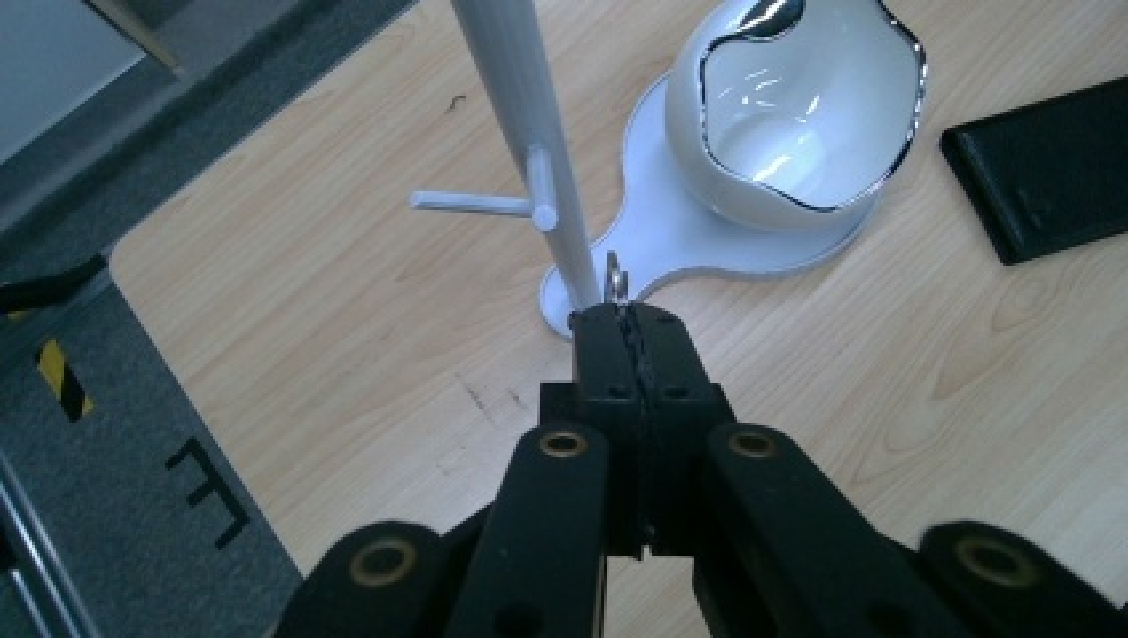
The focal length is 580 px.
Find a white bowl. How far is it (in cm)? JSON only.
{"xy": [796, 78], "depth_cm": 35.5}
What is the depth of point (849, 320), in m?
0.352
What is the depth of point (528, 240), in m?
0.392
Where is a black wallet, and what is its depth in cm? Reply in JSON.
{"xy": [1038, 155], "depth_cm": 35.0}
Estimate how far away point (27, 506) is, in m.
1.040
